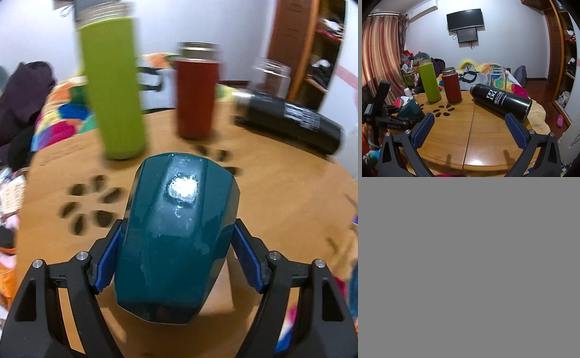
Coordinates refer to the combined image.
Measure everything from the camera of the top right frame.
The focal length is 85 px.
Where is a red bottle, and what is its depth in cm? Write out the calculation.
Location: (451, 87)
Edge pixels: (448, 67), (454, 103)
Apparent size = √((454 - 448)² + (103 - 67)²) = 36 px
Real size ≈ 13.3 cm
Depth = focal length · real size / apparent size = 85 · 13.3 / 36 = 31.4 cm
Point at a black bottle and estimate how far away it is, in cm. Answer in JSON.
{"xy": [501, 100], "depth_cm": 20.4}
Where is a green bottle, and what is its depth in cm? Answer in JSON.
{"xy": [429, 83], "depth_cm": 30.9}
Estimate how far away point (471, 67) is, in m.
0.72
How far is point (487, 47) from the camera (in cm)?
157.6
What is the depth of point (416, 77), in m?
1.10
